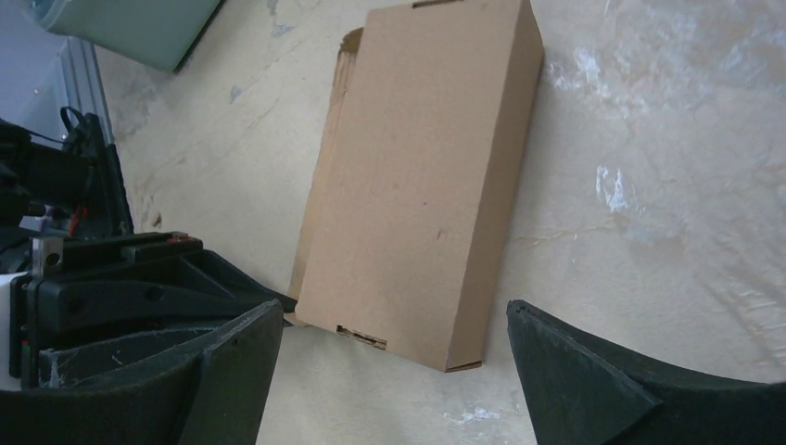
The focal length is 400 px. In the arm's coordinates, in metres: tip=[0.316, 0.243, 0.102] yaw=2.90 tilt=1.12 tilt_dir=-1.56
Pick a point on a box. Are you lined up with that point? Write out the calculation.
Box: pixel (411, 206)
Going straight down, the gripper lands at: (432, 304)
Offset right in the image ≈ -0.011 m
Offset up in the image ≈ 0.047 m
Image right, in the arm's axes = (cos(yaw), sin(yaw)) = (cos(2.90), sin(2.90)) = (-0.971, 0.239)
Image up, in the arm's axes = (-sin(yaw), cos(yaw)) = (-0.239, -0.971)
Move = offset right · image right + offset up · image up = -0.011 · (-0.971, 0.239) + 0.047 · (-0.239, -0.971) = (-0.001, -0.048) m
Goal = tip + move = (0.316, 0.243) + (-0.001, -0.048) = (0.315, 0.195) m
Distance to move = √((-0.001)² + (-0.048)²) = 0.048 m
Lined up (within 0.02 m)? 0.048 ≥ 0.02, so no
